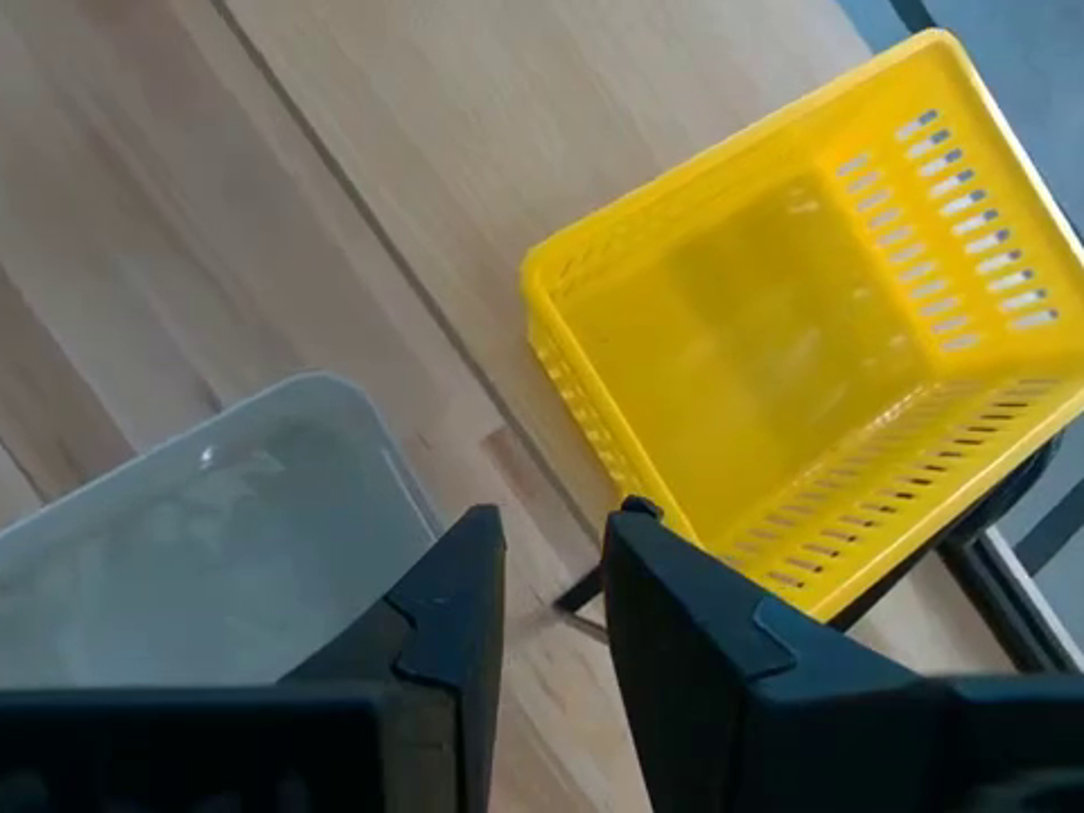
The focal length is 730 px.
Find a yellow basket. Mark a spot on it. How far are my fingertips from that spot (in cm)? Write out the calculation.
Where the fingertips would meet: pixel (556, 534), depth ≈ 10.9 cm
Yellow basket: pixel (827, 326), depth ≈ 25.2 cm
Ahead = object depth − fingertip depth = 25.2 − 10.9 = 14.3 cm
Right of the fingertips ≈ 10.8 cm
Down from the fingertips ≈ -4.7 cm
Distance = √(ahead² + right² + down²) = √(14.3² + 10.8² + (-4.7)²) = 18.5 cm
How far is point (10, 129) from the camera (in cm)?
34.2
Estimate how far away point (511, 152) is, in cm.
24.3
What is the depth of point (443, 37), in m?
0.247
